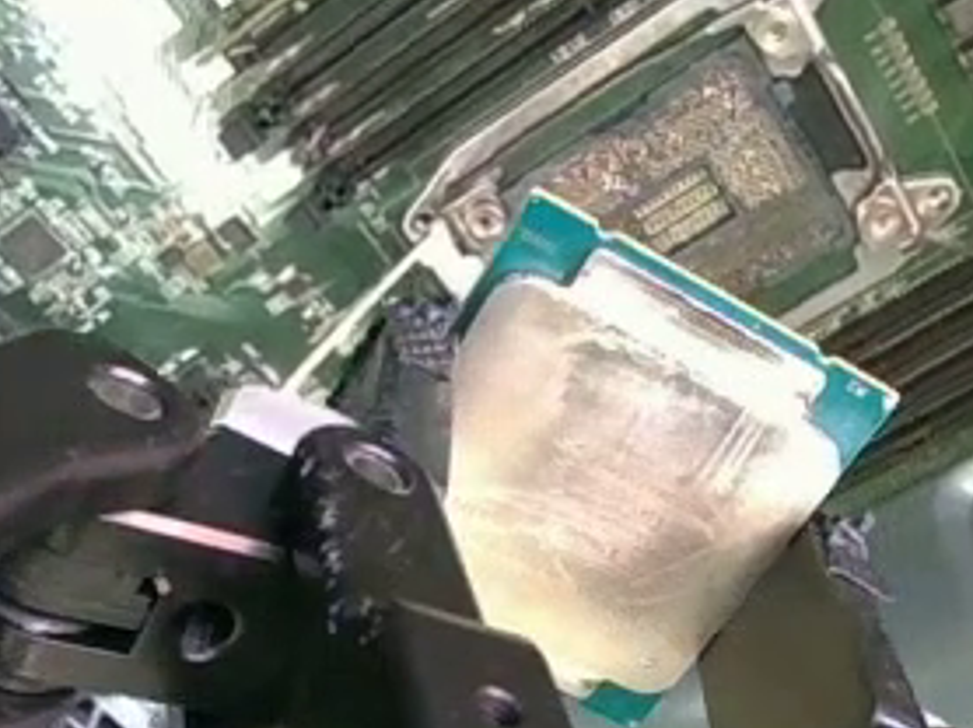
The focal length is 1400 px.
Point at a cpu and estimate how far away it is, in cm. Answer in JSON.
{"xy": [645, 456], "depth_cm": 14.4}
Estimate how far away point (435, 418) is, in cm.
12.9
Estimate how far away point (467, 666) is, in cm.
8.9
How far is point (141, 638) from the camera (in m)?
0.105
